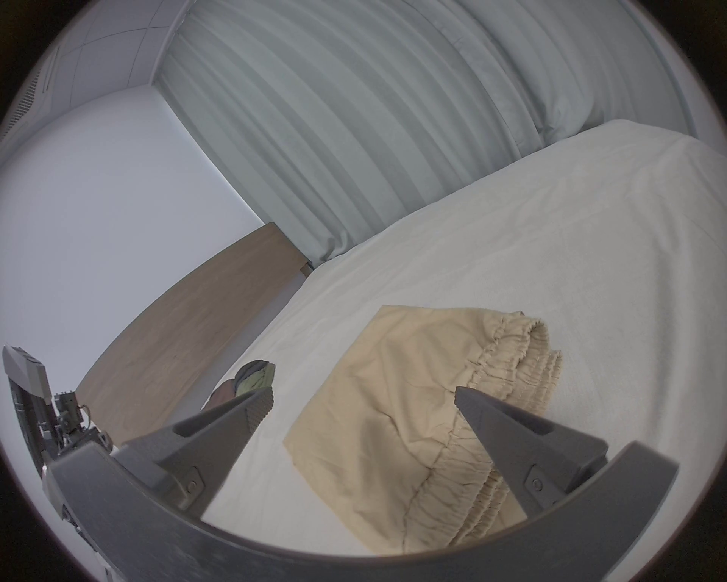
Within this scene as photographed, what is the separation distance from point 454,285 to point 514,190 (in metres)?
0.40

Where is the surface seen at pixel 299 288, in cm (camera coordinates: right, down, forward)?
(-42.2, -1.8, 126.4)

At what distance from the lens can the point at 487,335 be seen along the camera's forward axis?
144mm

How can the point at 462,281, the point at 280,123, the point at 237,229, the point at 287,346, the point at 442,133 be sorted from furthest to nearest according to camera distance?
the point at 237,229
the point at 280,123
the point at 442,133
the point at 287,346
the point at 462,281

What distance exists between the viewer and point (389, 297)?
1.329 feet

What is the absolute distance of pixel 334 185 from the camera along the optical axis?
102.2 cm

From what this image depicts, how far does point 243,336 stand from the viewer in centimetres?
90.4

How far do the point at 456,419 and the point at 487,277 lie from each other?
21.9 cm

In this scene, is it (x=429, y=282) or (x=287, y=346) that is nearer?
(x=429, y=282)

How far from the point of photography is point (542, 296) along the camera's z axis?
0.567 ft

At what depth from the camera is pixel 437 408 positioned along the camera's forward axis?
0.13 m

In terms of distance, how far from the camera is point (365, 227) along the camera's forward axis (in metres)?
1.13

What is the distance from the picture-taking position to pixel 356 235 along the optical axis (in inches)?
45.93

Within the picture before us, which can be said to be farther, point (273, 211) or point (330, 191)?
point (273, 211)

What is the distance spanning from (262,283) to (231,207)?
601mm

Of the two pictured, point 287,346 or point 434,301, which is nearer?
point 434,301

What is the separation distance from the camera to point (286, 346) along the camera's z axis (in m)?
0.56

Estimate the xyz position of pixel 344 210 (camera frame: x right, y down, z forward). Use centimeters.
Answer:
(-10.9, -47.1, 109.1)

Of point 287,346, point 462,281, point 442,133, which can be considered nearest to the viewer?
point 462,281

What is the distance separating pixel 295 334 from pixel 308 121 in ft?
3.31

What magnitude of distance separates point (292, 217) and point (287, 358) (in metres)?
0.98

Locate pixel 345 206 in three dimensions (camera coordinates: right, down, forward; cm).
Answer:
(-10.2, -49.0, 108.0)

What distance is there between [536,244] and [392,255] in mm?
412
